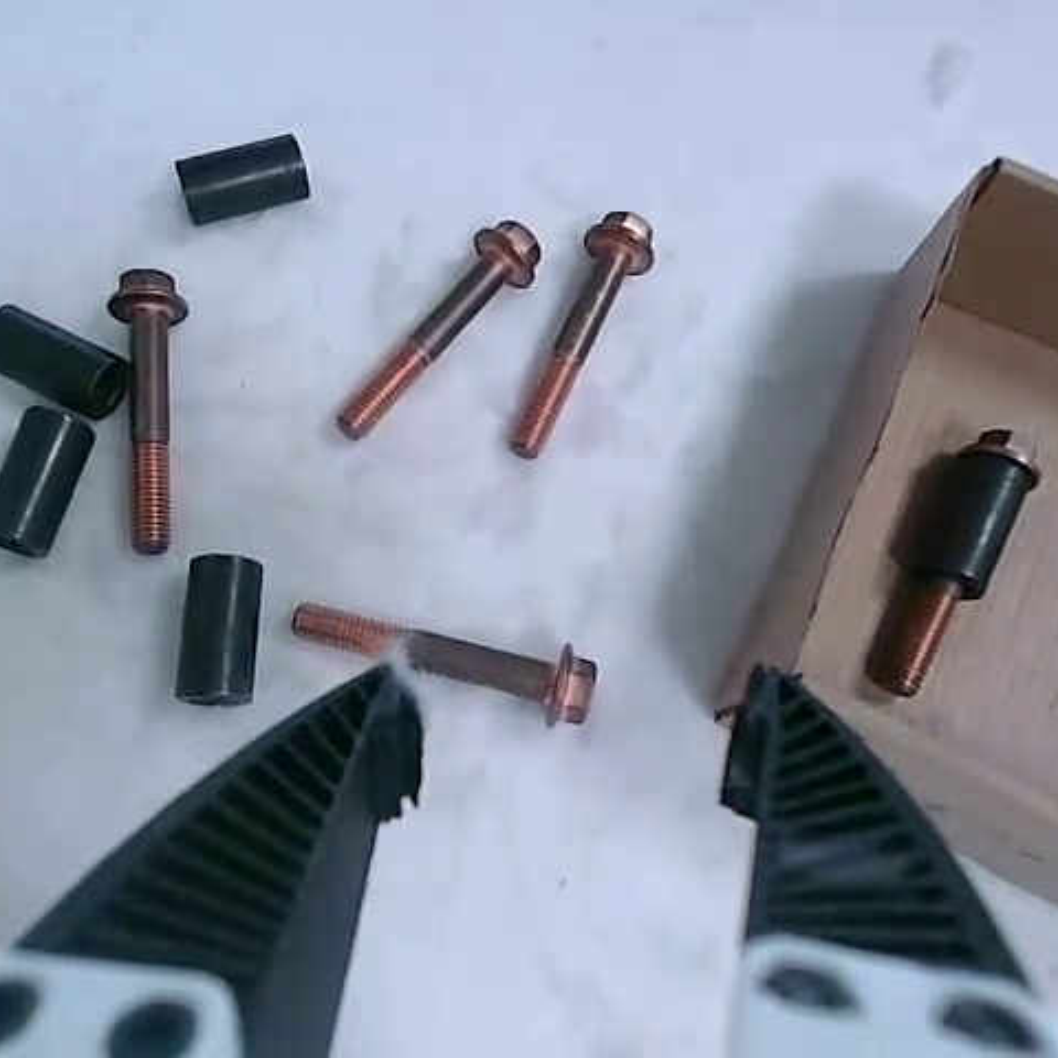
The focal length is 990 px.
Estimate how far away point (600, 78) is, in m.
0.319
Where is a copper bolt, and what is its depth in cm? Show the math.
Pixel: (508, 252)
Edge pixels: (339, 424), (531, 232)
Size in the image = √((531 − 339)² + (424 − 232)²) = 272 px
True size ≈ 7.7 cm
Distance = focal length × true size ÷ size in the image = 990 × 7.7 ÷ 272 = 28.0 cm
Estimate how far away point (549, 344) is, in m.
0.287
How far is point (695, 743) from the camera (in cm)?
25.4
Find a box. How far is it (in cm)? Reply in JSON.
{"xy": [1023, 320], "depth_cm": 29.0}
